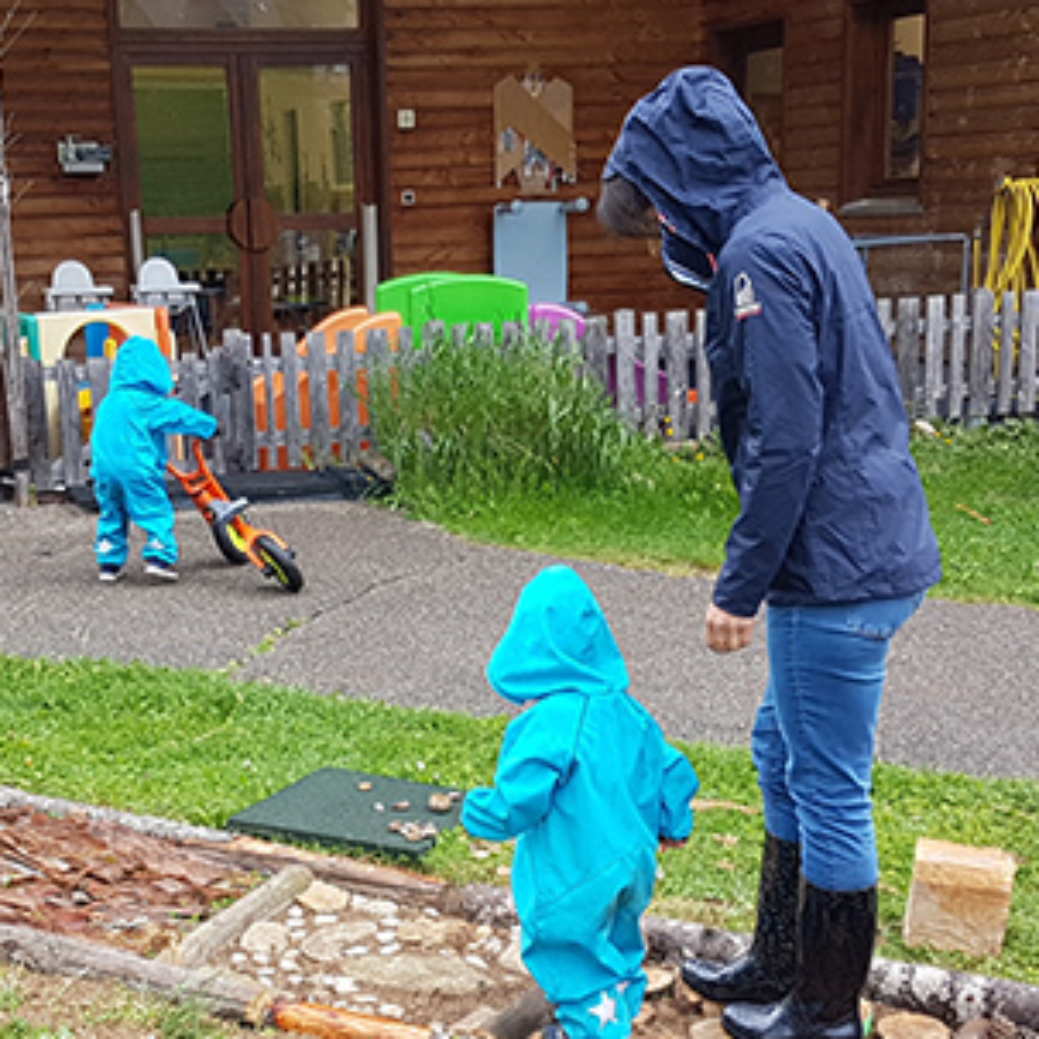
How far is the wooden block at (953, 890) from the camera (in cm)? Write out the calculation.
Opposite edges: (966, 844), (949, 952)
Real span ≈ 26.1 cm
Apparent span = sqrt((966 - 949)^2 + (952 - 844)^2) = 109 px
Focal length ≈ 1830 px
Distance = focal length * real span / apparent span = 1830 * 26.1 / 109 = 438.2 cm
